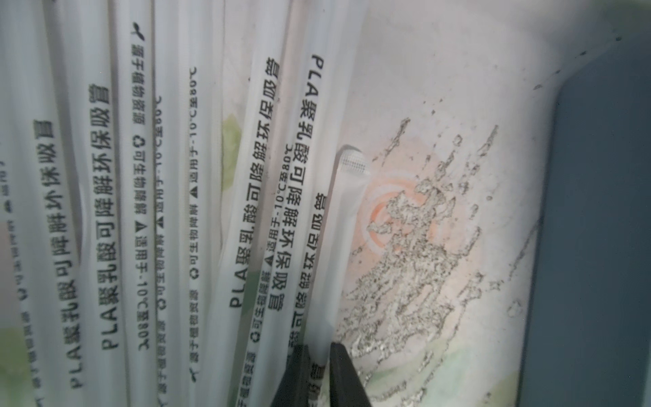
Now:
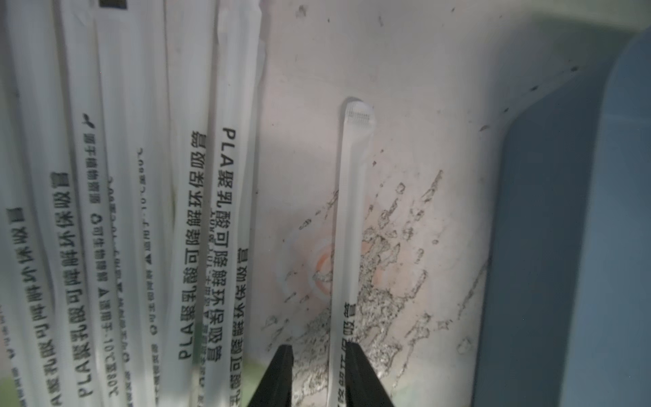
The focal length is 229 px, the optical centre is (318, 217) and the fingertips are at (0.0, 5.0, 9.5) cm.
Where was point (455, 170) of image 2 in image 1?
[510, 126]
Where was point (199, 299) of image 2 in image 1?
[257, 242]
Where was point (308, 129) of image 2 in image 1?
[371, 70]
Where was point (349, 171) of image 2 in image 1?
[409, 117]
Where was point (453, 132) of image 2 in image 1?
[508, 88]
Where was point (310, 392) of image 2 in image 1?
[358, 354]
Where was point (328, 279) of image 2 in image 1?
[382, 231]
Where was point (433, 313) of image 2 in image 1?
[486, 273]
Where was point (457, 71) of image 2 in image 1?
[515, 28]
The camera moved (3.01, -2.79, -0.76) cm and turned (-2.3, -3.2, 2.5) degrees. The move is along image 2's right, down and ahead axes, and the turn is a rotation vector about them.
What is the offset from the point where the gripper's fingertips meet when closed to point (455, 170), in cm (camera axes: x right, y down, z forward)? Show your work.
Match in image 1: (510, 126)
Lens distortion: small
Corrected for the turn = (510, 126) rotated by (2.3, 3.2, -2.5) degrees = (532, 101)
Parallax in x = 532 - 455 = 77 px
Pixels from centre = 532 - 318 = 214 px
Depth = (focal length × move right - pixels from centre × move ahead) / parallax = (229 × 3.01 - 214 × (-0.76)) / 77 = (689.29 - (-162.64)) / 77 = 851.93 / 77 = 11.1 cm
Right of the camera = (x - centre x) × depth / focal length = (455 - 318) × 11.1 / 229 = 6.6 cm
Down from the camera = (y - centre y) × depth / focal length = (170 - 217) × 11.1 / 229 = -2.3 cm
From the fingertips = (right, down, depth) - fingertips = (6.6, -2.3, 11.1) - (0.0, 5.0, 9.5) = (6.6, -7.3, 1.6) cm
Between the fingers? no
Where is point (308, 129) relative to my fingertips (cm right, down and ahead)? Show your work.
Match in image 1: (371, 70)
Lens distortion: small
Corrected for the turn = (371, 70) rotated by (2.3, 3.2, -2.5) degrees = (379, 52)
Parallax in y = 52 - 129 = -77 px
Pixels from centre = 52 - 217 = -165 px
Depth = (focal length × move down - pixels from centre × move ahead) / parallax = (229 × (-2.79) - (-165) × (-0.76)) / (-77) = (-638.91 - 125.4) / (-77) = -764.31 / (-77) = 9.9 cm
Right of the camera ≈ -0.4 cm
Down from the camera ≈ -3.6 cm
From the fingertips = (right, down, depth) - fingertips = (-0.4, -3.6, 9.9) - (0.0, 5.0, 9.5) = (-0.4, -8.6, 0.4) cm
Between the fingers? no
